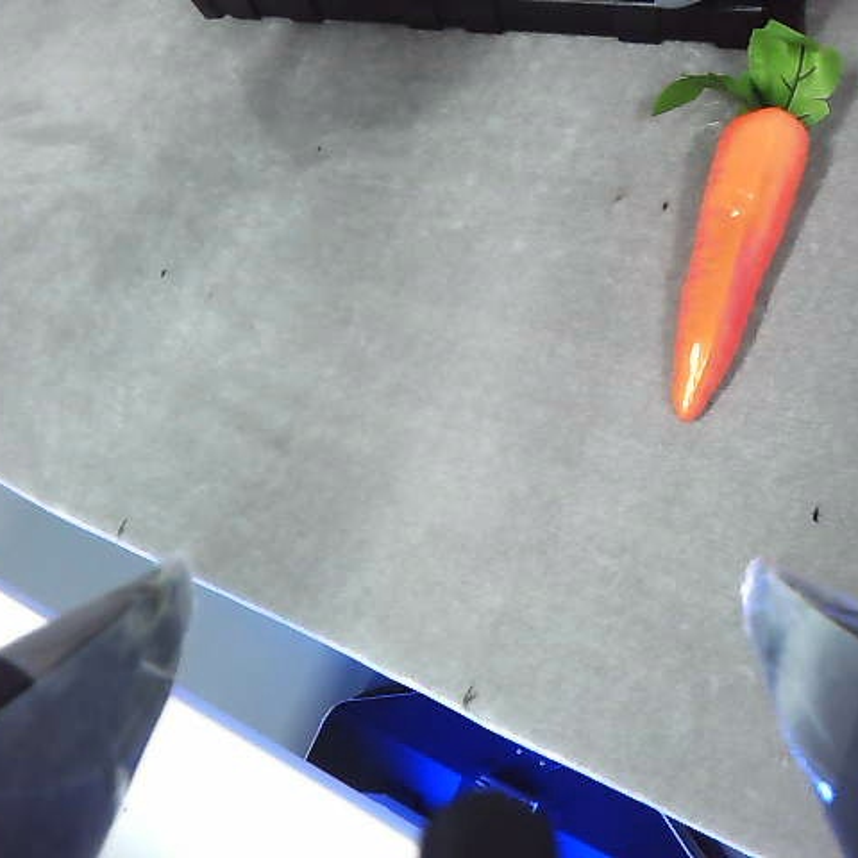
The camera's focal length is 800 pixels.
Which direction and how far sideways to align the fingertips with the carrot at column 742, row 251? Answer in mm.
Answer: right 114 millimetres
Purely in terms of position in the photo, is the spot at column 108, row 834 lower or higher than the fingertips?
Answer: lower
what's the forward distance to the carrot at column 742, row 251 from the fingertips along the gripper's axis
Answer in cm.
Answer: 23.2 centimetres
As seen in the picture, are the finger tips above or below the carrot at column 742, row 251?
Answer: below
